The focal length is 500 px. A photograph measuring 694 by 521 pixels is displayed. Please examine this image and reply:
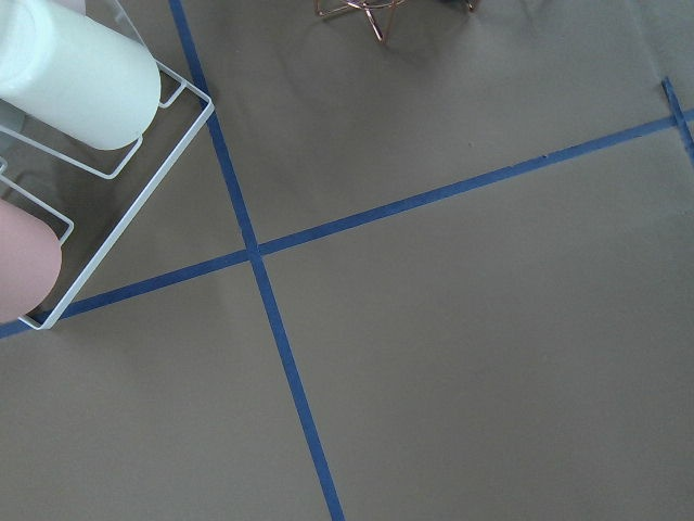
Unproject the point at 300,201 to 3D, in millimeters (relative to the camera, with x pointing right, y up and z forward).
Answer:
(-39, 52, 425)

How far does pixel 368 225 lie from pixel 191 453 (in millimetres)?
232

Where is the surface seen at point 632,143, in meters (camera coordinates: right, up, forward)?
(0.256, 0.107, 0.452)

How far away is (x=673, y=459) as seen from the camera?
425 mm

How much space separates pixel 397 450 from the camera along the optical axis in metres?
0.410

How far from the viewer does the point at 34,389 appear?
1.293 ft

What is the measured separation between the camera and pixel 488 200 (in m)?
0.437

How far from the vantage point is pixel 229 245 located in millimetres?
417

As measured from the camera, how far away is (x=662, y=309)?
1.438ft

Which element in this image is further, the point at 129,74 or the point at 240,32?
the point at 240,32

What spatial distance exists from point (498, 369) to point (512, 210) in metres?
0.137

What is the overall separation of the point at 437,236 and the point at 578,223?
126 mm

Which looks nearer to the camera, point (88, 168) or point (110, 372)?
point (88, 168)

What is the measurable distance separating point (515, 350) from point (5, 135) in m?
0.406

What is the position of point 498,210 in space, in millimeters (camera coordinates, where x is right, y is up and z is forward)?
(130, 46, 437)

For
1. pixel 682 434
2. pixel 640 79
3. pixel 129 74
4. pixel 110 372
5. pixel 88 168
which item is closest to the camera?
pixel 129 74

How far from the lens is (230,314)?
41.1 centimetres

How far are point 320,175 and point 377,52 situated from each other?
0.400 feet

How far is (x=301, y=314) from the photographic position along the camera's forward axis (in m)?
0.416

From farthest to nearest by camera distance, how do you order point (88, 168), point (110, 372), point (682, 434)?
point (682, 434) > point (110, 372) > point (88, 168)

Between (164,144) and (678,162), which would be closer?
(164,144)

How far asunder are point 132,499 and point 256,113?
1.071 feet

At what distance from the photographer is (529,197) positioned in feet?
1.444
